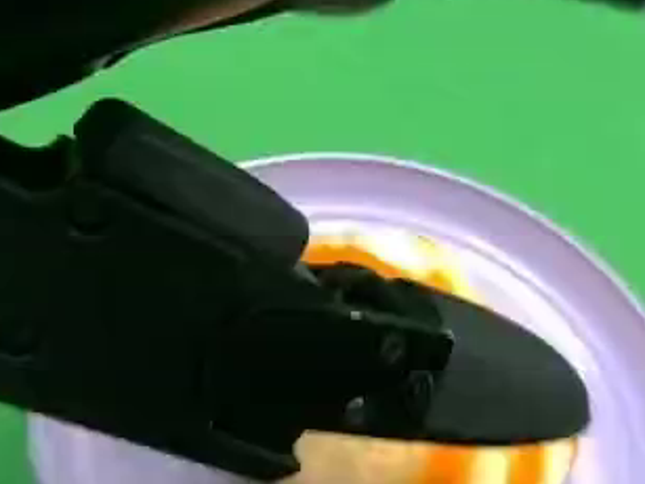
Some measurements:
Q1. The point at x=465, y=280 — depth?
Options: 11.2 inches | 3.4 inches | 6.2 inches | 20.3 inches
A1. 11.2 inches

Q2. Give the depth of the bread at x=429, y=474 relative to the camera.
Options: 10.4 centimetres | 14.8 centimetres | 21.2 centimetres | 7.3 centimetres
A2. 21.2 centimetres

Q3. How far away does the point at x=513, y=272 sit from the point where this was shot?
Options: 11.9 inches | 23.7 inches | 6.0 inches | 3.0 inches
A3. 11.9 inches

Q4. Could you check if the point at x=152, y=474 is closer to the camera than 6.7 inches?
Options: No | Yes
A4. No

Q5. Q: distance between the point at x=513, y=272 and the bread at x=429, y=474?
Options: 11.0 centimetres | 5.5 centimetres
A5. 11.0 centimetres

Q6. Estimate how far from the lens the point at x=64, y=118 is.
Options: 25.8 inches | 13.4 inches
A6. 13.4 inches

